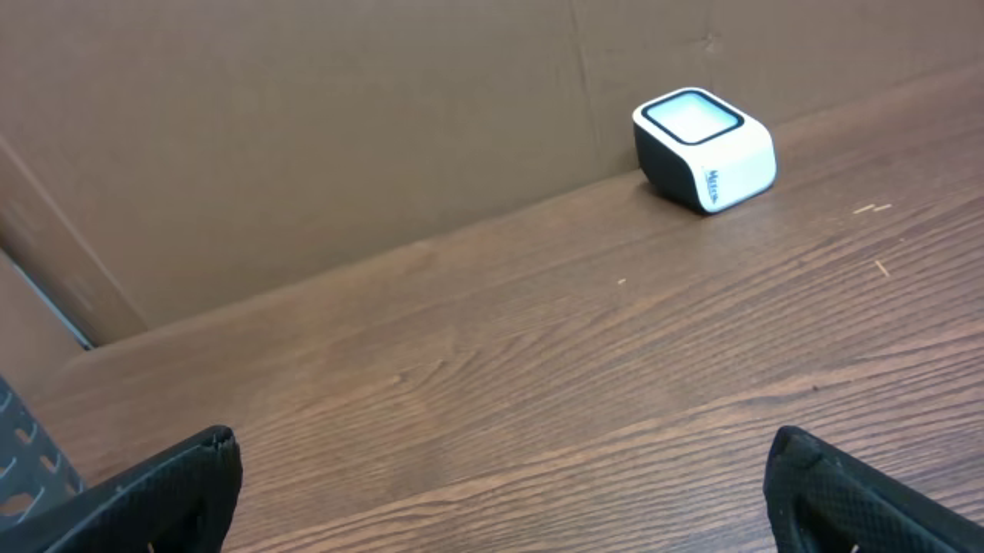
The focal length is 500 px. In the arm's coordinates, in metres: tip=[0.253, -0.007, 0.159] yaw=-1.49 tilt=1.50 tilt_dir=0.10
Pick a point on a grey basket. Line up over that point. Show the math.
Grey basket: pixel (39, 476)
Going straight down, the gripper lands: below the picture
Error right in the picture ≈ -0.268 m
Error up in the picture ≈ 0.105 m
Picture right, in the arm's axes = (cos(yaw), sin(yaw)) = (cos(-1.49), sin(-1.49)) = (0.081, -0.997)
Picture up, in the arm's axes = (-sin(yaw), cos(yaw)) = (0.997, 0.081)
Move = error right × picture right + error up × picture up = -0.268 × (0.081, -0.997) + 0.105 × (0.997, 0.081) = (0.083, 0.276) m
New position = tip + move = (0.253, -0.007) + (0.083, 0.276) = (0.336, 0.269) m
Length of the move = √(0.083² + 0.276²) = 0.288 m
Lined up before the move (within 0.02 m)? 0.288 ≥ 0.02, so no
